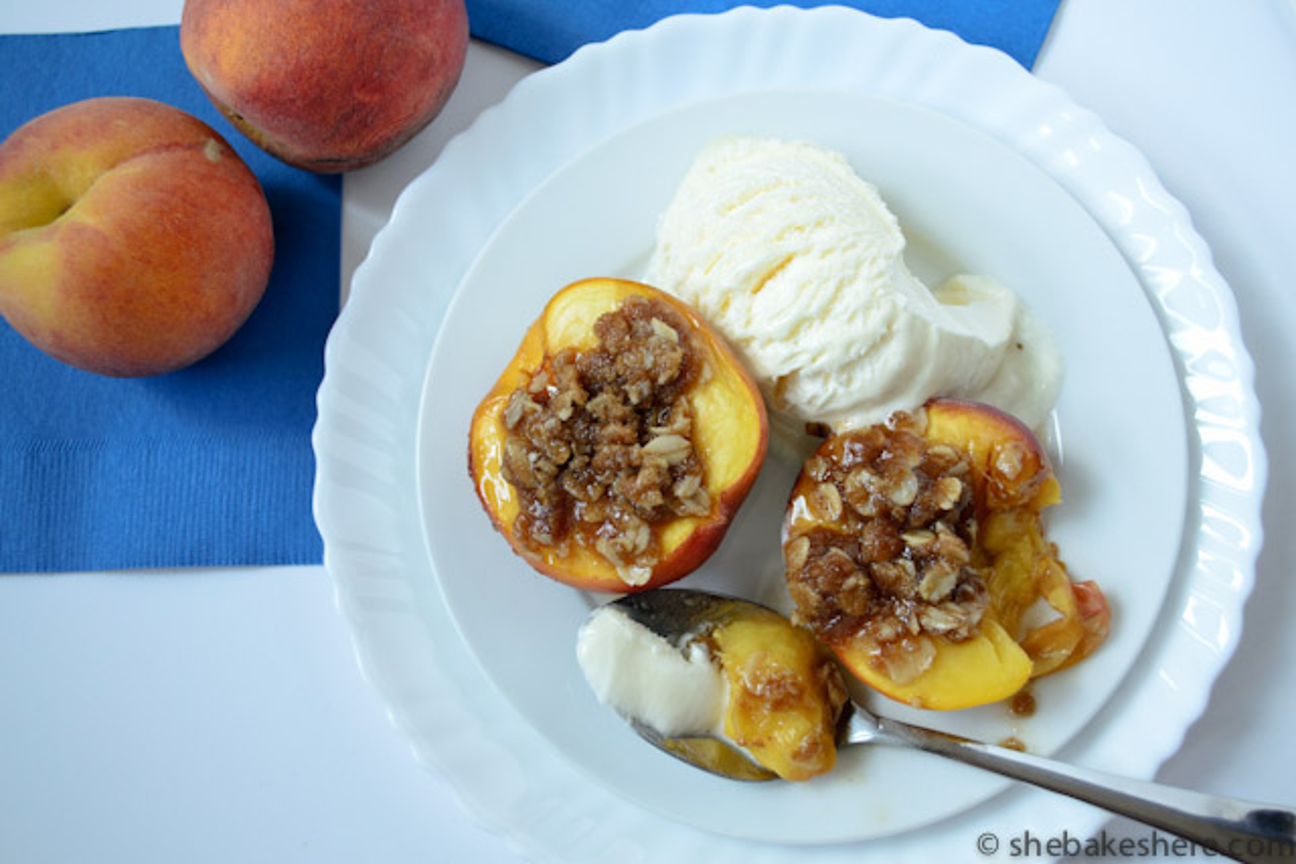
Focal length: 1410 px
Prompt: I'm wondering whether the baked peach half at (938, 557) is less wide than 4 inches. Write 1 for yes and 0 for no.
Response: 1

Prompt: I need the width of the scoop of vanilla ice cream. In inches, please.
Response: 2.1 inches

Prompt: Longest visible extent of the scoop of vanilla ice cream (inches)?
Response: 3.9 inches

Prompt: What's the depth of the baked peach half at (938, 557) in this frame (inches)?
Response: 11.8 inches

